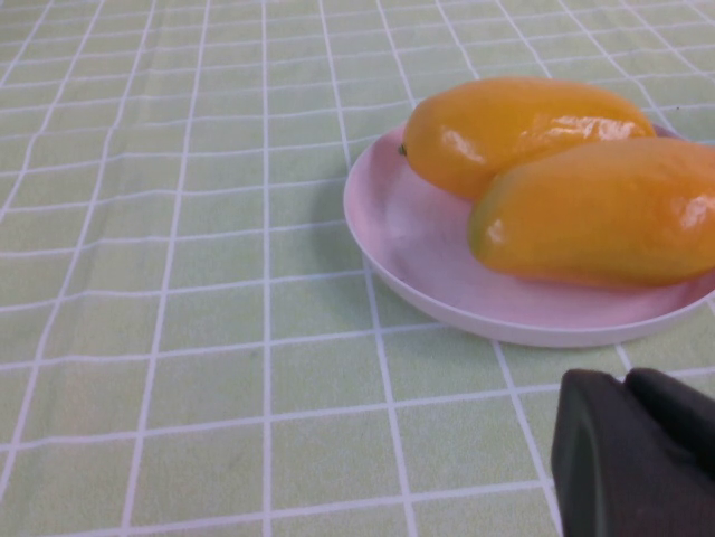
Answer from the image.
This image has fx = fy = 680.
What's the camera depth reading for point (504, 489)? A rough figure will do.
0.24 m
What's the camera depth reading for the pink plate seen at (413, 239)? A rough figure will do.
0.34 m
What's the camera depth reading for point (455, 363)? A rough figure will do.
0.28 m
